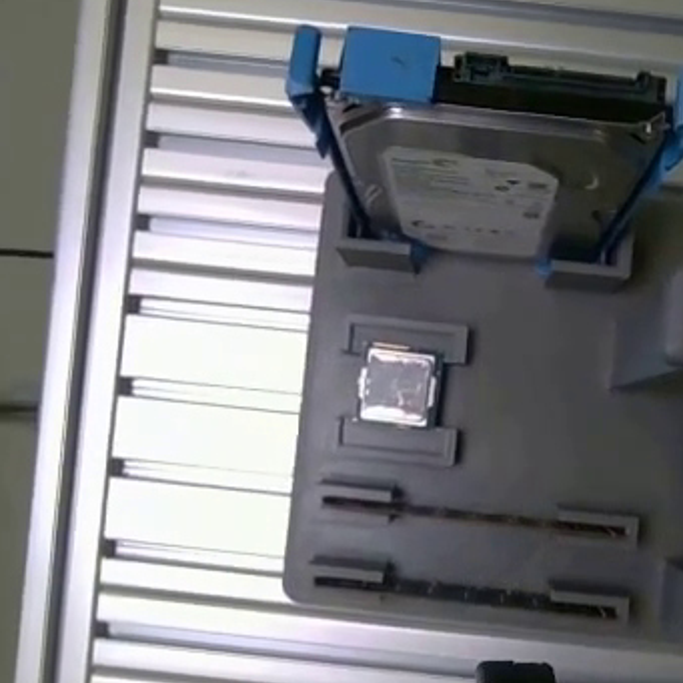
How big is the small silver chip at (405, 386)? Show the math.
Physical size ≈ 3.6 cm
Edge pixels: (358, 380), (438, 391)
Size in pixels = √((438 − 358)² + (391 − 380)²) = 81 px
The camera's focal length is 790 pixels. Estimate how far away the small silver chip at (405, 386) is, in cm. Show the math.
Depth = focal length × physical size / size in pixels = 790 × 3.6 / 81 = 35.1 cm
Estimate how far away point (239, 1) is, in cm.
37.5
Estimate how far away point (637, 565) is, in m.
0.369
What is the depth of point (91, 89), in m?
0.373
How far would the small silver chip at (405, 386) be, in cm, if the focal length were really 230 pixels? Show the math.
Depth = focal length × physical size / size in pixels = 230 × 3.6 / 81 = 10.2 cm
